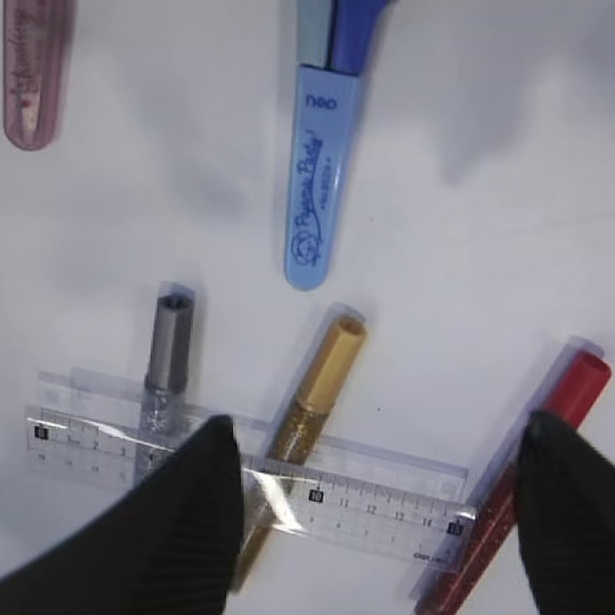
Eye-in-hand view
**Determine the axial distance between the fingertips and the blue scissors seen at column 318, row 200. (in inches) Round it. Don't use digits.**
four inches

**does the gripper's pointing line pass within 2 inches of the blue scissors seen at column 318, row 200
Return a boolean.**
true

